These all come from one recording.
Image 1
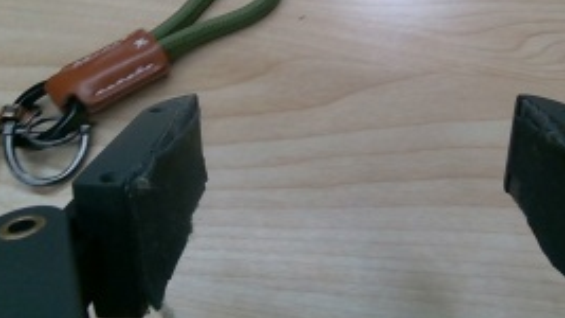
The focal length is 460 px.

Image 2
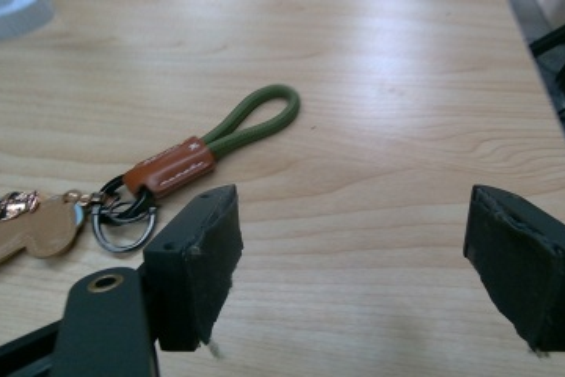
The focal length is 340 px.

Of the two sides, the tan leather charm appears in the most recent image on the left.
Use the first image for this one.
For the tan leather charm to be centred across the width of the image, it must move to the right.
